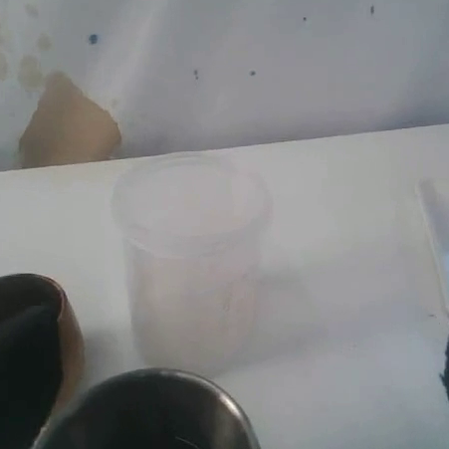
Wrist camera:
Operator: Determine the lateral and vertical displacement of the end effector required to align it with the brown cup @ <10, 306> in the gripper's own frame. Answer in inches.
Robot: 6 inches left / 4 inches down
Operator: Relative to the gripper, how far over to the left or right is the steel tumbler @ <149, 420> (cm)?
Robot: 5 centimetres left
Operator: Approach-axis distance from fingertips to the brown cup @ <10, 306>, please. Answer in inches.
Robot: approximately 8 inches
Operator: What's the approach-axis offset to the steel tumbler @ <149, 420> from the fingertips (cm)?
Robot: approximately 9 centimetres
